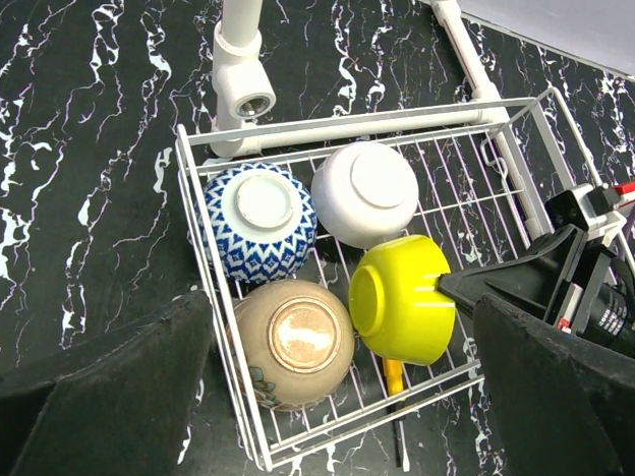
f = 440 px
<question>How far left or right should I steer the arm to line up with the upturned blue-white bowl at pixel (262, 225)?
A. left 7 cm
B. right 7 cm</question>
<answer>A.</answer>
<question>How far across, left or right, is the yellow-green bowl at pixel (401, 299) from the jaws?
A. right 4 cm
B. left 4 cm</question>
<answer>A.</answer>
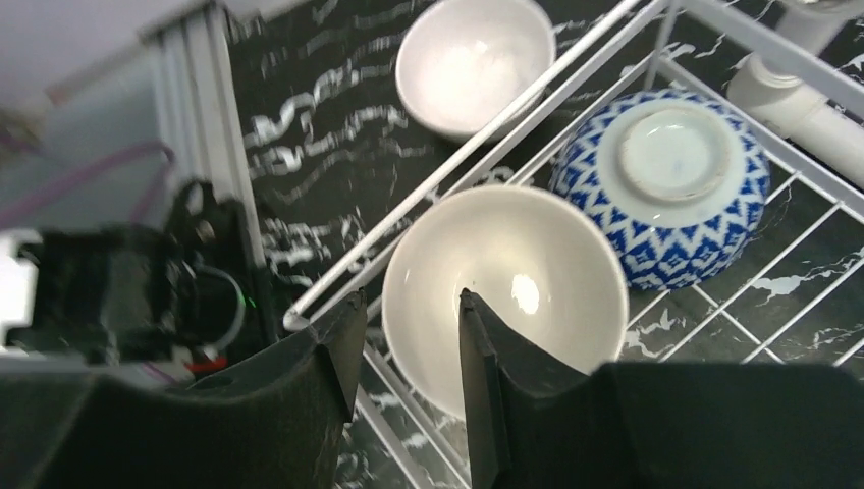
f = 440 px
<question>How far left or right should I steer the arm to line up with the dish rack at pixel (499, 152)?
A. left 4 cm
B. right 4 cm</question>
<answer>B.</answer>
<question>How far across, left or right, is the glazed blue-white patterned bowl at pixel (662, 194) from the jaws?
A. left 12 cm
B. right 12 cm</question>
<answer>B.</answer>
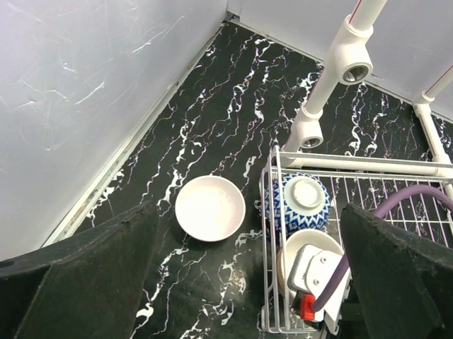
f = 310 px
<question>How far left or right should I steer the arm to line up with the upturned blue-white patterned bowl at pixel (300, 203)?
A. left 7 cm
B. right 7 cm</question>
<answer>B.</answer>
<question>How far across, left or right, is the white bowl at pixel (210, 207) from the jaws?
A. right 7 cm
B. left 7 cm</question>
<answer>B.</answer>
